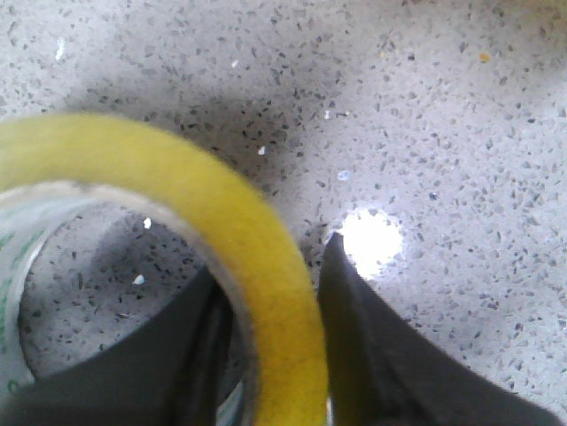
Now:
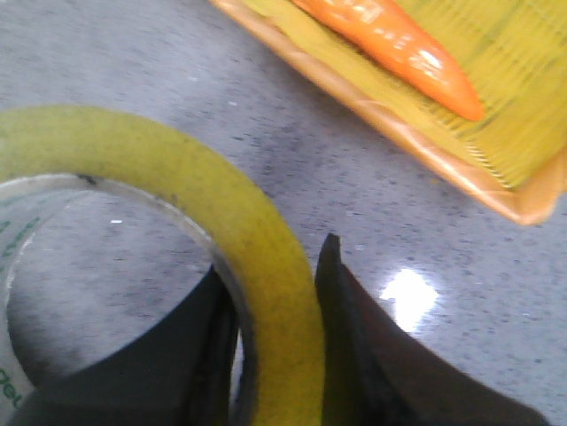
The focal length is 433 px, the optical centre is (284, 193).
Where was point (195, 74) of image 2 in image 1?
out of view
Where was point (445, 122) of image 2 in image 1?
out of view
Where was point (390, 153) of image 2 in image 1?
[409, 1]
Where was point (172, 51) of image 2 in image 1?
out of view
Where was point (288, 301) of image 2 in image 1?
moved
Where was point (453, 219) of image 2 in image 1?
[514, 126]
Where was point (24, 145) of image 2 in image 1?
moved
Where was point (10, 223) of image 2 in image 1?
moved
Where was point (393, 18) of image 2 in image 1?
out of view
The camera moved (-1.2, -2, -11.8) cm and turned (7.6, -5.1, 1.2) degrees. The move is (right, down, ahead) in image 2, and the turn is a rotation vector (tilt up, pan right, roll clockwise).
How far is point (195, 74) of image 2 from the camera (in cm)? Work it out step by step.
In image 1: out of view, so can't triangulate
Depth by eye ≈ 28.1 cm
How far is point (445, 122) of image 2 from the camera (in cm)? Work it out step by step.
In image 1: out of view, so can't triangulate
Depth by eye ≈ 24.6 cm
